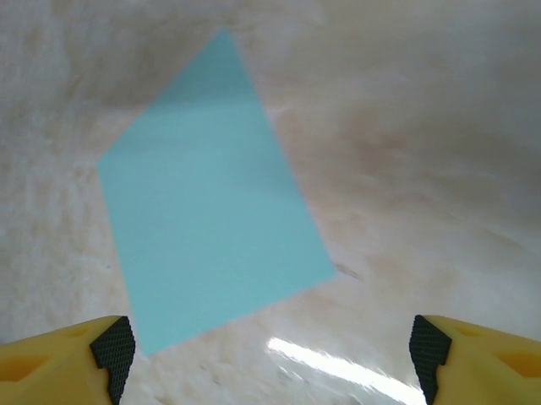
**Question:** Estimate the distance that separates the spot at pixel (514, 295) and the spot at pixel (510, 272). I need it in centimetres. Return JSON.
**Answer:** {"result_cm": 1}

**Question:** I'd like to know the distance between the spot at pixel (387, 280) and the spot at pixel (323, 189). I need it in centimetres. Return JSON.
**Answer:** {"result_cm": 6}

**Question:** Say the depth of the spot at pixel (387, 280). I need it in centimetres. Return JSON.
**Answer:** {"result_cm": 17}

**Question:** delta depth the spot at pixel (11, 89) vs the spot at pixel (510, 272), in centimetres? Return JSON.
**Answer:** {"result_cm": 32}

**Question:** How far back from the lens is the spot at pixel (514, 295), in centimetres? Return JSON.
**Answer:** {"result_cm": 14}

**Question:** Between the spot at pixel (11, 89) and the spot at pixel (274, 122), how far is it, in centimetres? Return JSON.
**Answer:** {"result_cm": 45}

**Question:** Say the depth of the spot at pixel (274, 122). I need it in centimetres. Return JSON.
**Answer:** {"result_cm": 21}

